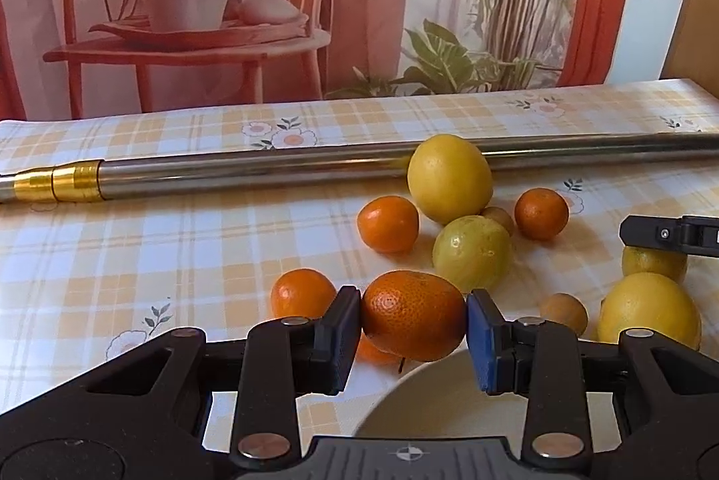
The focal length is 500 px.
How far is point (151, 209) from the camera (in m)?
0.322
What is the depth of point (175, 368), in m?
0.077
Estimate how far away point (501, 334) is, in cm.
10.8
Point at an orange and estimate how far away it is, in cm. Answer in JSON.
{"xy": [413, 314], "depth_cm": 13.7}
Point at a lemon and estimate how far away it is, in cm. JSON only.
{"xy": [451, 182], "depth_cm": 32.0}
